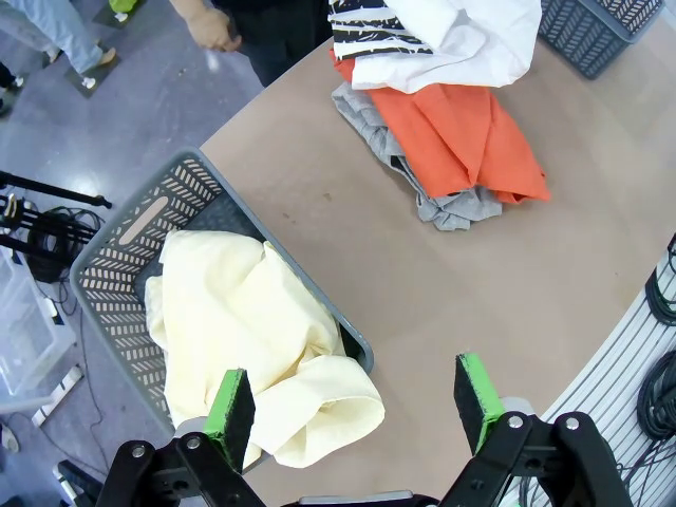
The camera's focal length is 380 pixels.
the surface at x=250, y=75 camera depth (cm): 150.1
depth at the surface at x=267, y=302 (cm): 37.1
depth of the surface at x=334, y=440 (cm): 29.8
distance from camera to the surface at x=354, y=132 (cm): 49.8
